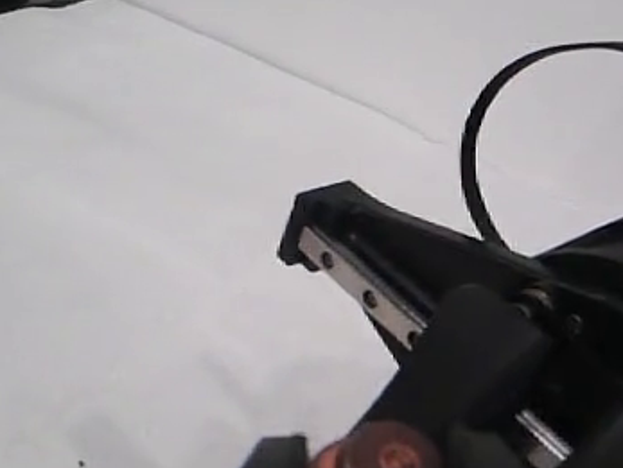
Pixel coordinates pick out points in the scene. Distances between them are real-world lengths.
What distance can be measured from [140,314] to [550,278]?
0.26 metres

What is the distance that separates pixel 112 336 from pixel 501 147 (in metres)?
0.47

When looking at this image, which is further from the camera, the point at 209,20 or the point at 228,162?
the point at 209,20

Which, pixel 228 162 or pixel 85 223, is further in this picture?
pixel 228 162

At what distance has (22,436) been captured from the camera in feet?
1.04

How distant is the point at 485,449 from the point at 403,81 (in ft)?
2.26

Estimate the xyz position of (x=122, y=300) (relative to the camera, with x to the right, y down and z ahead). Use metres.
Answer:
(-0.085, 0.030, 0.408)

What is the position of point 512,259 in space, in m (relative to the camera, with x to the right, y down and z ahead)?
(0.043, 0.005, 0.188)

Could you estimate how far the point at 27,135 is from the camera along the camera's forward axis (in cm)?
52.6

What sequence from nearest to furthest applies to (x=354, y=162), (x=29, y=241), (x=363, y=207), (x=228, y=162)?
(x=363, y=207)
(x=29, y=241)
(x=228, y=162)
(x=354, y=162)

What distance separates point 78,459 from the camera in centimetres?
31.5

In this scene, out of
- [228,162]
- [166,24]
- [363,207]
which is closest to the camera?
[363,207]

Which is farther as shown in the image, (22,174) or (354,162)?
(354,162)

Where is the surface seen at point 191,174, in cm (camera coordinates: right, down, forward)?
(-7.3, -3.6, 55.0)

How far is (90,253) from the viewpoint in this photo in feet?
1.43

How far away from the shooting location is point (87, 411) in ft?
1.11

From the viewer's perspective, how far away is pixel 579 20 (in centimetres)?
70.6

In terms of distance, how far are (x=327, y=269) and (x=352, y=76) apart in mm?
599

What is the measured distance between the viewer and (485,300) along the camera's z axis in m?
0.17

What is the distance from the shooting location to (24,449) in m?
0.31

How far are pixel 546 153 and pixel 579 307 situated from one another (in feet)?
1.95

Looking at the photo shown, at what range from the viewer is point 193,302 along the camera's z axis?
0.43 metres

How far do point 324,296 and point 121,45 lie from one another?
352mm
